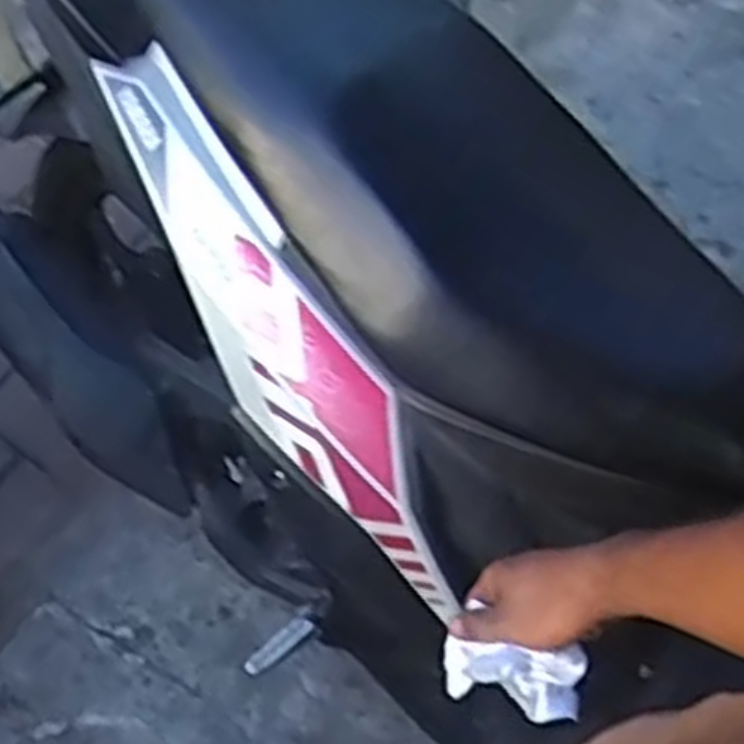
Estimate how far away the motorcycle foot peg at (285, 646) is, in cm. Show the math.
Opposite edges: (245, 674), (312, 620)
Actual size ≈ 8.0 cm
Size in the image = √((312 - 245)² + (674 - 620)²) = 86 px
Focal length ≈ 1090 px
Distance from the camera = focal length · actual size / size in the image = 1090 · 8.0 / 86 = 101.4 cm
